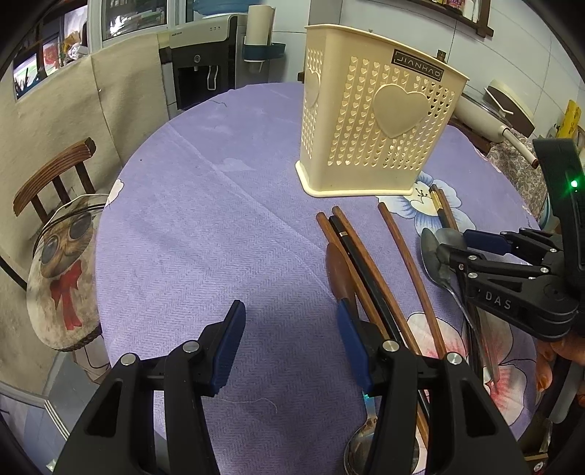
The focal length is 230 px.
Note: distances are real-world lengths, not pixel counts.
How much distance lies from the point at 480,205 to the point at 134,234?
42.9 centimetres

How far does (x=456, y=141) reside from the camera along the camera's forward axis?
0.377 m

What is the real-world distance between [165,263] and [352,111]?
183 mm

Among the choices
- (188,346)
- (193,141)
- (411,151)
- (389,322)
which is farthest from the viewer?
(193,141)

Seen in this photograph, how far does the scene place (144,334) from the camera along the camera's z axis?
0.119m

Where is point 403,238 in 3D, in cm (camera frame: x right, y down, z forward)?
(10.3, -0.7, 18.9)

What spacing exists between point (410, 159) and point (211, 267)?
20.7 cm

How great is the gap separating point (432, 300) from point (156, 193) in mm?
277

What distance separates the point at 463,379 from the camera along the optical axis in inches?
1.82

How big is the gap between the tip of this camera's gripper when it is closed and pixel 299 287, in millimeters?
23

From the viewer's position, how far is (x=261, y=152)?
0.250 metres

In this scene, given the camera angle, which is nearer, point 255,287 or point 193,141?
point 255,287

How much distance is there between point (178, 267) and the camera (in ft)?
0.500

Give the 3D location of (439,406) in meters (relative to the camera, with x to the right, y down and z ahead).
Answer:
(0.046, 0.051, 0.045)

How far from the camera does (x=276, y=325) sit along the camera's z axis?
135 millimetres

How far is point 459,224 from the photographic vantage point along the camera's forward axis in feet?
0.689

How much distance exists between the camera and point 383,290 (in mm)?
150

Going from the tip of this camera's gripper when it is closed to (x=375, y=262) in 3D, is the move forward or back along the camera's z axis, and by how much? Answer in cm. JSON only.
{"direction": "forward", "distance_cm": 3.9}

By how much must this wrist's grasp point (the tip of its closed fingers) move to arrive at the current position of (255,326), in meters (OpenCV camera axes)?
(-0.023, 0.016, 0.003)

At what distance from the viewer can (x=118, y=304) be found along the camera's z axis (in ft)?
0.419

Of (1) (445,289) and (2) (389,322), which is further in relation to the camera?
(1) (445,289)

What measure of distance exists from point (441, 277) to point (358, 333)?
12.7cm

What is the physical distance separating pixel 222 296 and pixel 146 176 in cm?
18.6

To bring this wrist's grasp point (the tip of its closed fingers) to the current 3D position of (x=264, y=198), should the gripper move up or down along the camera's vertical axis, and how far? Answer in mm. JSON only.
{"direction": "up", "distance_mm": 78}

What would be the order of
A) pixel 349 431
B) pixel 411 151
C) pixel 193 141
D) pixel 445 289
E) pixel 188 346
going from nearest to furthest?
1. pixel 188 346
2. pixel 349 431
3. pixel 445 289
4. pixel 411 151
5. pixel 193 141

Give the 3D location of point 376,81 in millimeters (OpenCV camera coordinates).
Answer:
(60, -117, 119)

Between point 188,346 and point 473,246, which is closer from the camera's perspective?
point 188,346
